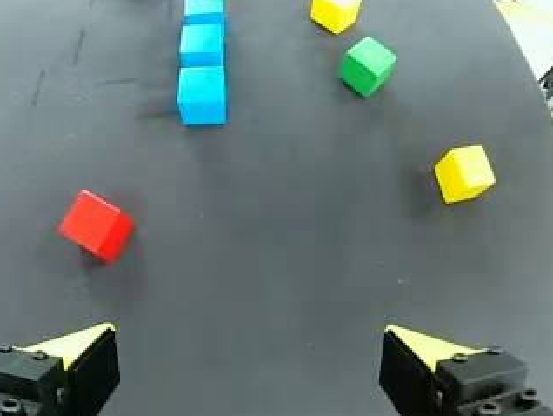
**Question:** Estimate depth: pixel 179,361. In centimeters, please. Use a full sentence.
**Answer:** In camera coordinates, pixel 179,361 has a depth of 20.2 cm.

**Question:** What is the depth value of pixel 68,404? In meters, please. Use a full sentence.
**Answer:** The range from the camera to pixel 68,404 is 0.068 m.

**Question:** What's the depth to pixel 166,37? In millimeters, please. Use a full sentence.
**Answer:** Seen from the camera, pixel 166,37 lies at a depth of 278 mm.

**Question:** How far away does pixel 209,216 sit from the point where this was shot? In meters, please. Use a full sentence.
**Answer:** In this image, the depth of pixel 209,216 is roughly 0.232 m.

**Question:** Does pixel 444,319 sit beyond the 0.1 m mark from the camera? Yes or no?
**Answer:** yes

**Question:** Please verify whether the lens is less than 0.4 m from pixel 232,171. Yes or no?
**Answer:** yes

